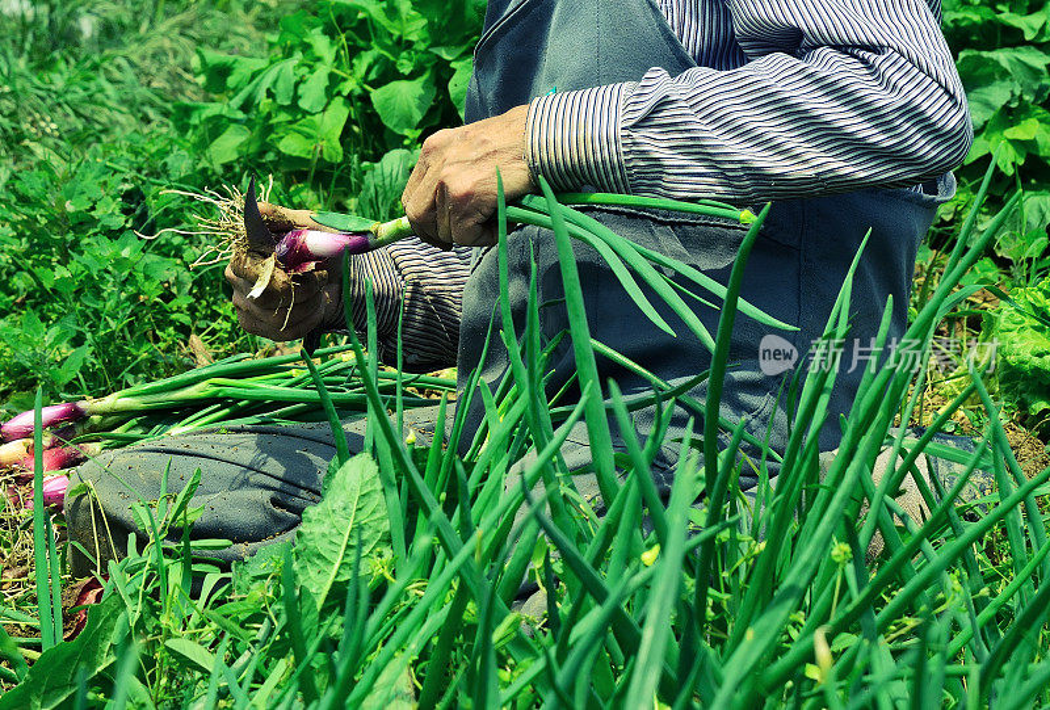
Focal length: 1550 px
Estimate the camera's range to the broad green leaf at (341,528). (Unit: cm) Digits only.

101.7

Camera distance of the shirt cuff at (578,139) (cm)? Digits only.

125.0

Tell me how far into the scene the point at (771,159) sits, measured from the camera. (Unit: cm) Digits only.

124.9

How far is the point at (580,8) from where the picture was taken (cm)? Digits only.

135.8

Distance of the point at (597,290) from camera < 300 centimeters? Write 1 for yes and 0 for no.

1

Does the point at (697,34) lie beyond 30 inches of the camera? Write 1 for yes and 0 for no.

1

